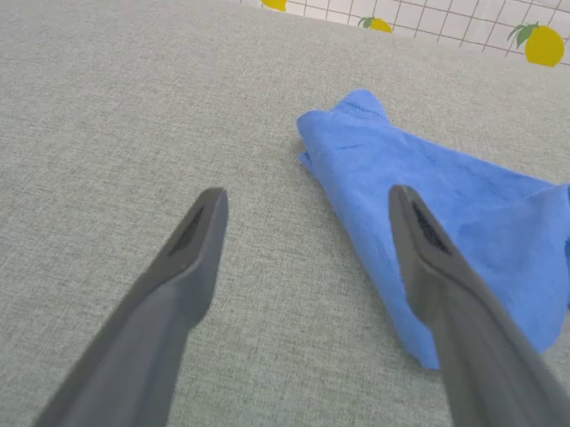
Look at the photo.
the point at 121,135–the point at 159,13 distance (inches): 7
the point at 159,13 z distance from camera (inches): 14
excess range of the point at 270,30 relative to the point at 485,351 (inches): 12
